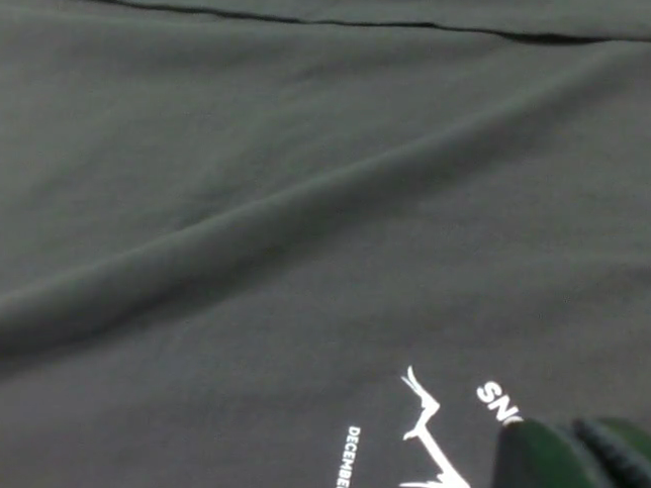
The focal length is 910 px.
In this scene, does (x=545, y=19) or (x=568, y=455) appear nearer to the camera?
(x=568, y=455)

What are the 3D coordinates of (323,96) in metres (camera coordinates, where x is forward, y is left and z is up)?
(0.442, 0.001, 0.071)

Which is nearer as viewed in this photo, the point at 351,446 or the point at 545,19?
the point at 351,446

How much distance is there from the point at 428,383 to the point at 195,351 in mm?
92

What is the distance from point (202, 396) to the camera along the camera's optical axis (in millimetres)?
353

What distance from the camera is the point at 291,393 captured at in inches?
13.91

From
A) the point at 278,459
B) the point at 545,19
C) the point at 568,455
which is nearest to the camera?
the point at 568,455

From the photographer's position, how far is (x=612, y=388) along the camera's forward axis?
14.01 inches

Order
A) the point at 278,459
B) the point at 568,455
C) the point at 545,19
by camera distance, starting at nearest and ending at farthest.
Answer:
1. the point at 568,455
2. the point at 278,459
3. the point at 545,19

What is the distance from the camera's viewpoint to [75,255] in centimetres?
38.9

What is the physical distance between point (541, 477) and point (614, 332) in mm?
287

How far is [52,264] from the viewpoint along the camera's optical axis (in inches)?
15.20

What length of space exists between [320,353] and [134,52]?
195 mm

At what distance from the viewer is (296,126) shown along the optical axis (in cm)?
43.1

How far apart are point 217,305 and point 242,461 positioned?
6.8 cm

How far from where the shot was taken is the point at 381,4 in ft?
1.566

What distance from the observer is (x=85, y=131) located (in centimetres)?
43.1

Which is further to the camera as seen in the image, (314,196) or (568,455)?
(314,196)

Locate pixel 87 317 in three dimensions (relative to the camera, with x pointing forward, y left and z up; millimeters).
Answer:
(372, 98, -31)

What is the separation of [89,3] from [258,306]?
0.214 m

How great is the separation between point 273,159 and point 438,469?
0.160 m

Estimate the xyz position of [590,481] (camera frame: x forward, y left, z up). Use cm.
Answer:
(9.6, -2.7, -2.4)

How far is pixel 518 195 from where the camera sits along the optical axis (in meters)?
0.407
